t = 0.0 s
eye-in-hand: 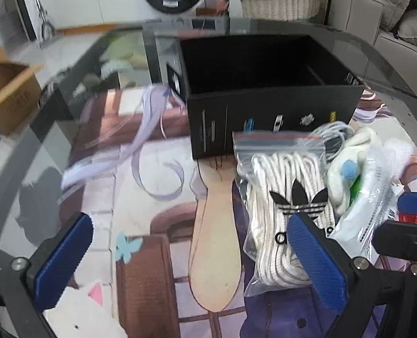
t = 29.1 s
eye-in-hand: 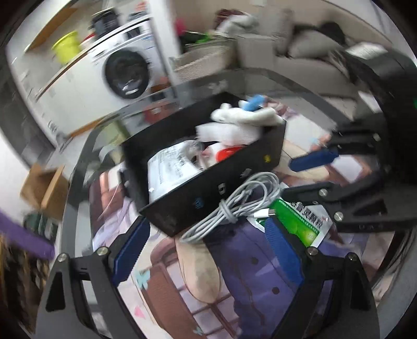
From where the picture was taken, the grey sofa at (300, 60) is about 83.6 cm away.
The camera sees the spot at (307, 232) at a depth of 14.2 cm.
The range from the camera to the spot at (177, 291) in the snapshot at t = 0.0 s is 15.0 cm.
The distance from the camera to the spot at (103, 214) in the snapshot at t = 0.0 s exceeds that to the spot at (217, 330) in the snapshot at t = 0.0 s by 5.1 cm.
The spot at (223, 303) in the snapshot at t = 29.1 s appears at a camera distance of 11.9 cm.
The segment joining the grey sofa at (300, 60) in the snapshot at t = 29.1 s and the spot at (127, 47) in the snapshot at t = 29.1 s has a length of 131.8 cm.
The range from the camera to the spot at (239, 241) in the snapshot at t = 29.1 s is 15.8 cm.
